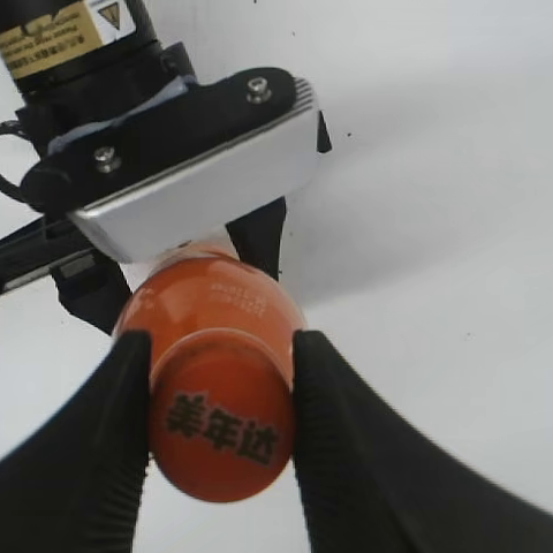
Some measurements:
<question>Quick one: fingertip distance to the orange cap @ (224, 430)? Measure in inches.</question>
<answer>The orange cap @ (224, 430) sits 0.5 inches from the gripper's fingertips.</answer>
